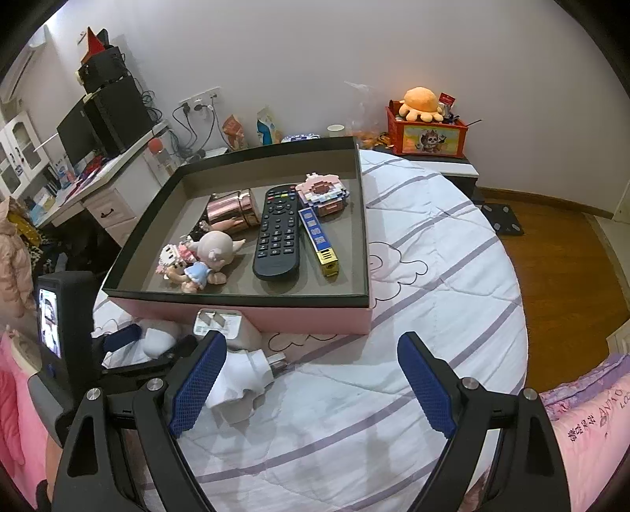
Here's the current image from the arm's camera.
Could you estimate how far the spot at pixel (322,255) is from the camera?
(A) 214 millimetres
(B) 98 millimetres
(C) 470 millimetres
(A)
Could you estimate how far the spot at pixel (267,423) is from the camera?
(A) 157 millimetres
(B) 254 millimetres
(A)
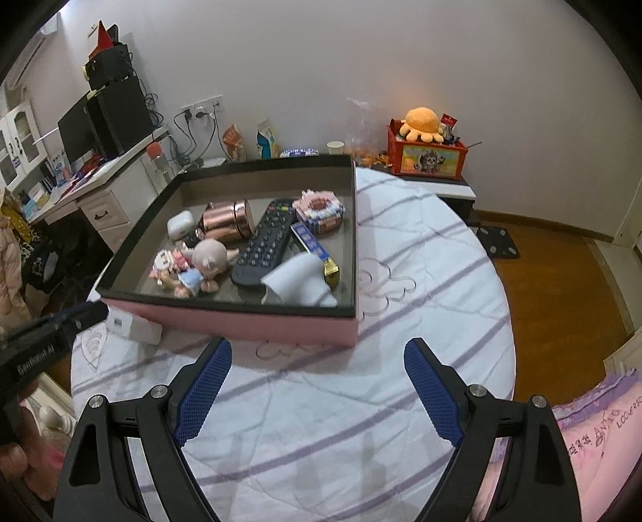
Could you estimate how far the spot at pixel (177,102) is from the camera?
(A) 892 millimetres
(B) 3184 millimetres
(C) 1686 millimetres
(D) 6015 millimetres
(A)
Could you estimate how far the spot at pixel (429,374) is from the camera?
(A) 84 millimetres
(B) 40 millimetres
(A)
